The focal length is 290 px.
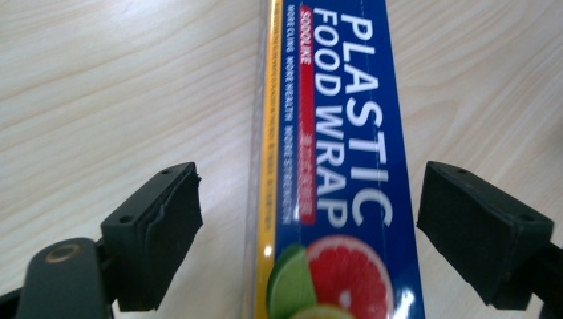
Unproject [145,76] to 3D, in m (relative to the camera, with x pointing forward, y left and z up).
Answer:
(0.151, 0.072, 0.044)

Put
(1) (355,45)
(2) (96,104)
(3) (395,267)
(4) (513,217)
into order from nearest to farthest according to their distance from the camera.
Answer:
1. (4) (513,217)
2. (3) (395,267)
3. (1) (355,45)
4. (2) (96,104)

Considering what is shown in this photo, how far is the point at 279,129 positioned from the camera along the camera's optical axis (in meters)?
0.094

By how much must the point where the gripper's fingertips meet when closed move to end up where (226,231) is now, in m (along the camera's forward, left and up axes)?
(0.020, 0.035, -0.026)

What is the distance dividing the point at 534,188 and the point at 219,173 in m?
0.186

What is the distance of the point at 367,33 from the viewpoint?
0.115 metres

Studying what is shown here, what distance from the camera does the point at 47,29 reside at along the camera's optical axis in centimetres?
14.9

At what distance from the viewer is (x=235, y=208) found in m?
0.137

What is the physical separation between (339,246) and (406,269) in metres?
0.022

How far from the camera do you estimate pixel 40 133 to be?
0.434 ft

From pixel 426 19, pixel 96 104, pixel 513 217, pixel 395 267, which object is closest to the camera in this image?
pixel 513 217

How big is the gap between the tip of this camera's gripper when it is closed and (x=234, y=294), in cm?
6.1

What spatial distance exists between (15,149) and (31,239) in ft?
0.138

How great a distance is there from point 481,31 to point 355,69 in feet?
0.553

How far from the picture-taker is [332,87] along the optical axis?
10.3 centimetres

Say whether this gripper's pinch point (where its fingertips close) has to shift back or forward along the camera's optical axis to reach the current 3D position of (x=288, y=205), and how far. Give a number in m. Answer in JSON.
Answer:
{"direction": "back", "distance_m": 0.028}

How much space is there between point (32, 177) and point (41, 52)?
6.6 centimetres

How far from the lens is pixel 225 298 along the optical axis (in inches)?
4.89

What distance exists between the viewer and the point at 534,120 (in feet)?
0.626

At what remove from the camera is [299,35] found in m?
0.108

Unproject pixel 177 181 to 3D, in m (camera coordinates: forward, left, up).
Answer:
(0.083, 0.030, -0.006)

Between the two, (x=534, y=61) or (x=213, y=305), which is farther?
(x=534, y=61)

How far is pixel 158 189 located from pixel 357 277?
0.061 meters

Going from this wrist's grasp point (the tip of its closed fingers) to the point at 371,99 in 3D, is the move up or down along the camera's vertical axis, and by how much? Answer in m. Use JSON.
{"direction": "up", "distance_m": 0.029}

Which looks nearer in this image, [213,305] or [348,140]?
[348,140]

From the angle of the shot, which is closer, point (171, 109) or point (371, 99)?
point (371, 99)

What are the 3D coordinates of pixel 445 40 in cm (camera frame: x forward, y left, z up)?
(20.0, -11.4, 8.3)
